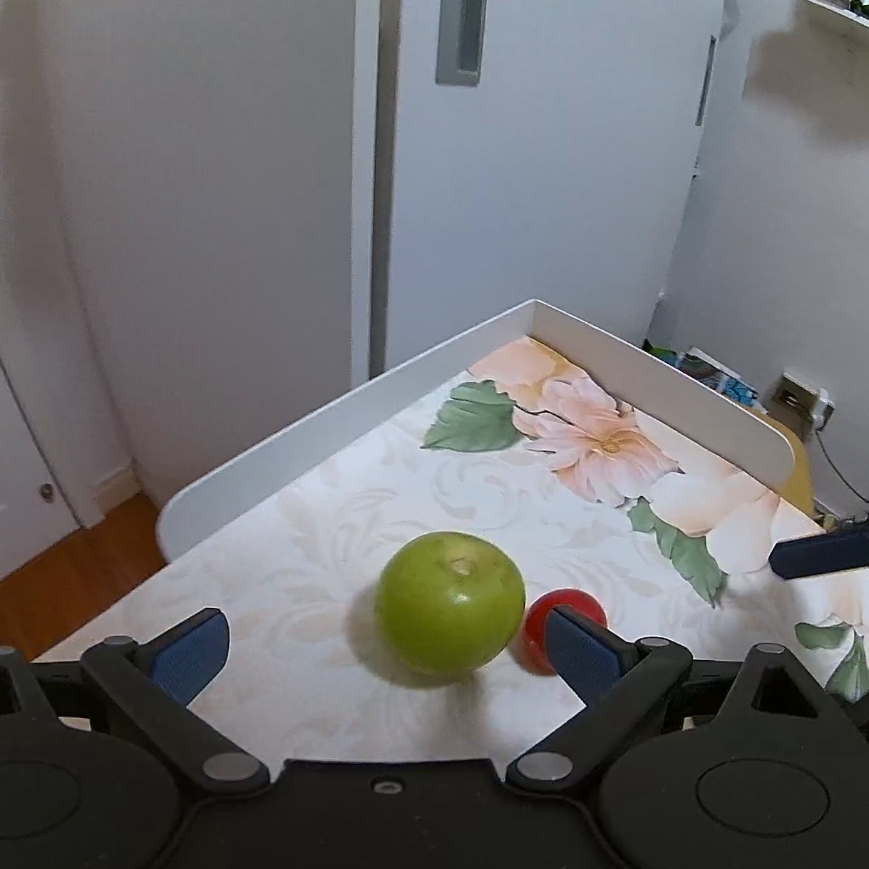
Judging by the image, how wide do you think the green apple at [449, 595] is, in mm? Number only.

50

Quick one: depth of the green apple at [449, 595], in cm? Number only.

16.5

